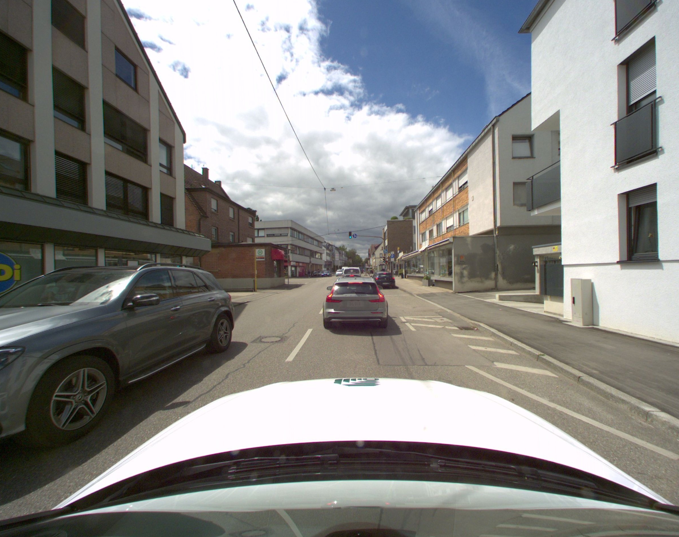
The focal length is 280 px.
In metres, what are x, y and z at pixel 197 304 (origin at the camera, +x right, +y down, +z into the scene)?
(-2.54, 0.64, 5.07)

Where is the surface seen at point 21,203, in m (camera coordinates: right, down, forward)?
(-9.32, -1.86, 8.62)

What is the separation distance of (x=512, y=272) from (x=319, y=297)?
39.1ft

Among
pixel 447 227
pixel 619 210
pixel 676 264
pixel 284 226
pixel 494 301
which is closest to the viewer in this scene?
pixel 676 264

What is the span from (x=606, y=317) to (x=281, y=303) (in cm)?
1291

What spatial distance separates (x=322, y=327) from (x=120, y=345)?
523 cm

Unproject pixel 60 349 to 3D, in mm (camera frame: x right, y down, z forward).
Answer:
(-2815, 813, 2924)

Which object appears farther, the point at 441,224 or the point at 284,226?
the point at 284,226

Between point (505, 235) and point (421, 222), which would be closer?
point (505, 235)

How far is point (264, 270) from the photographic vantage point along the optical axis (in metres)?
26.5

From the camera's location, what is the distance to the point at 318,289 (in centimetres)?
2385

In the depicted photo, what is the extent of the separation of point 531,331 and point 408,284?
1901 cm

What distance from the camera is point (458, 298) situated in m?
13.8

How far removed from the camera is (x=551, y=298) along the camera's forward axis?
859 cm

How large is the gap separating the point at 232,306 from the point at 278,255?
70.2 feet

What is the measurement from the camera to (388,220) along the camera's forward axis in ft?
179

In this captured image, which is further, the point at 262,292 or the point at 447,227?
the point at 447,227

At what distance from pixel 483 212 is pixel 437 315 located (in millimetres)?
11341

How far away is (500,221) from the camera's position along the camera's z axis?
15747mm

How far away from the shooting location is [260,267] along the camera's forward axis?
1044 inches

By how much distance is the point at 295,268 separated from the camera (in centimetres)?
6564

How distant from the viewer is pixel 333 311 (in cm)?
732

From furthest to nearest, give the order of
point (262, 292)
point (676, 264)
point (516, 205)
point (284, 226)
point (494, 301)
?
point (284, 226), point (262, 292), point (516, 205), point (494, 301), point (676, 264)
